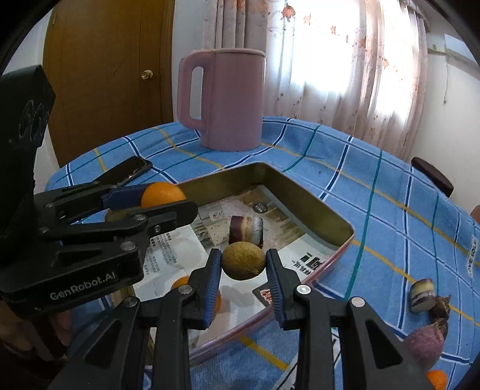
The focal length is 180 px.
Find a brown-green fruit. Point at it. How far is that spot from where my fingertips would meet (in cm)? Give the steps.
Where the fingertips would meet: pixel (243, 257), depth ≈ 12.9 cm
Brown-green fruit: pixel (242, 259), depth ≈ 10.9 cm
Ahead = object depth - fingertip depth = 10.9 - 12.9 = -2.0 cm
Right of the fingertips ≈ -0.1 cm
Down from the fingertips ≈ -0.4 cm
Straight-line distance = √(ahead² + right² + down²) = √((-2.0)² + (-0.1)² + (-0.4)²) = 2.0 cm
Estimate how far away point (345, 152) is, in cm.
32.2
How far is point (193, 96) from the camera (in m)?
0.77
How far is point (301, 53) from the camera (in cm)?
74.3
